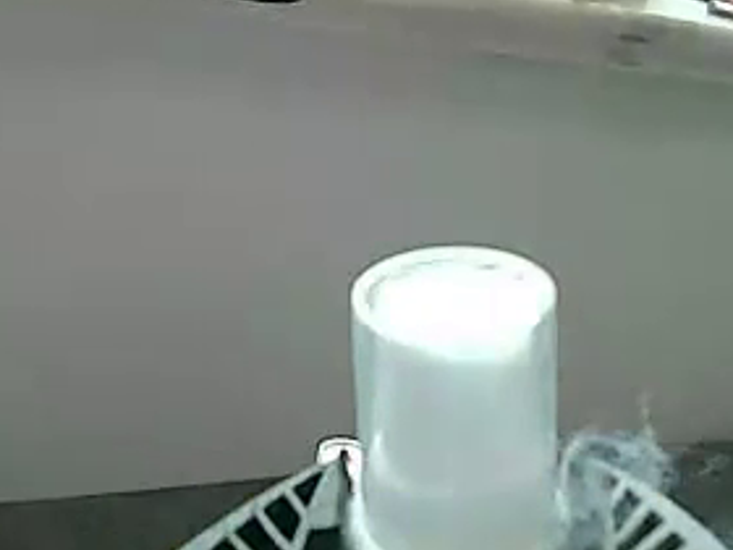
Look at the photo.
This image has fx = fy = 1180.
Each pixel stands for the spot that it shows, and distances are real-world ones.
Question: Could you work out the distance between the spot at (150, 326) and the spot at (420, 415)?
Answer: 41.8cm.

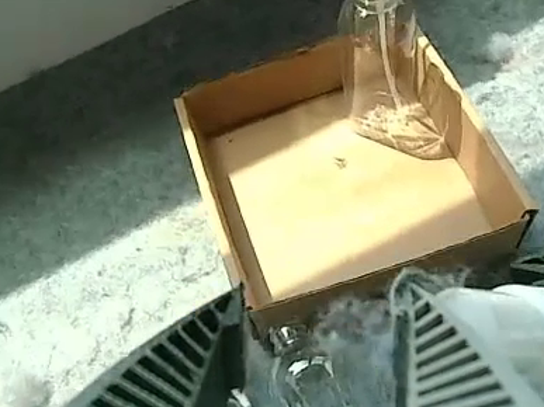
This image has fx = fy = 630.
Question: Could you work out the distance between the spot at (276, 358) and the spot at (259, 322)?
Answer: 2.4cm.

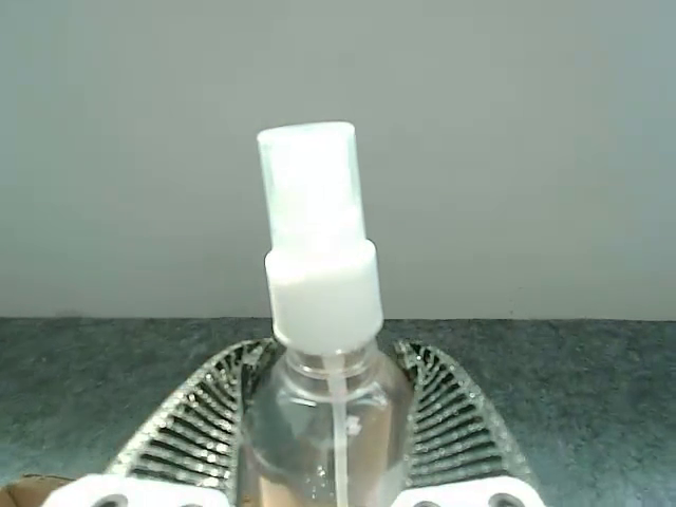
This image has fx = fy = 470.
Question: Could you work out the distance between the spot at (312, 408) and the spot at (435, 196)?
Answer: 17.6cm.

